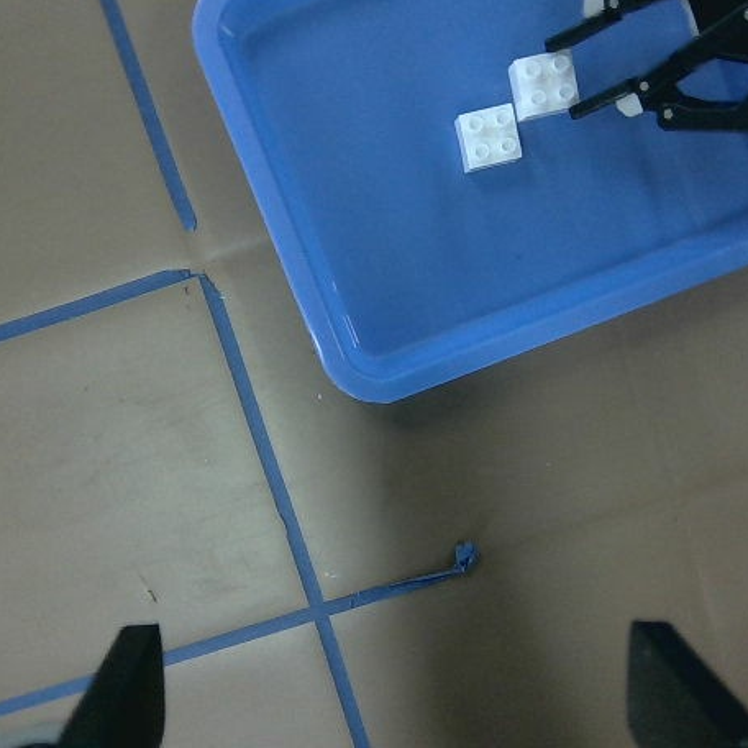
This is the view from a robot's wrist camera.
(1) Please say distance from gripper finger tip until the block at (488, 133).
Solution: 35.6 centimeters.
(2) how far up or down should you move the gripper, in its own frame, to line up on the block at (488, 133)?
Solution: Up 15.6 centimeters.
